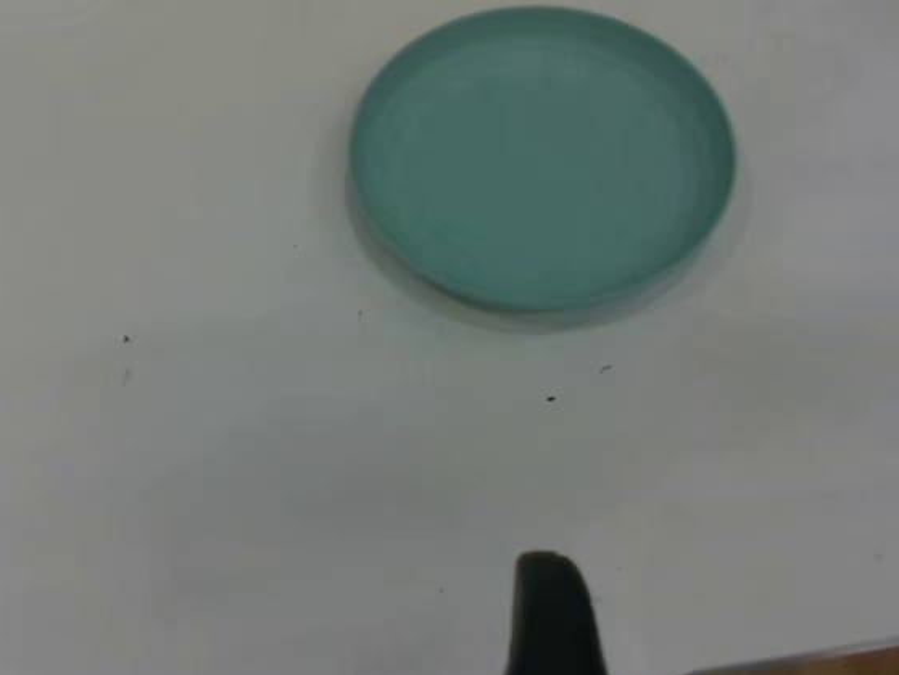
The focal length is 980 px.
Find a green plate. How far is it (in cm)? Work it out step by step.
Pixel: (542, 160)
Opposite edges: (350, 158), (733, 158)
Size in pixels = 733 - 350 = 383 px
True size: about 20.1 cm
Distance = focal length * true size / size in pixels = 980 * 20.1 / 383 = 51.4 cm
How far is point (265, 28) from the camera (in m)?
0.588
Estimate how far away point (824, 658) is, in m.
0.414
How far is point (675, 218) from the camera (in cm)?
51.0
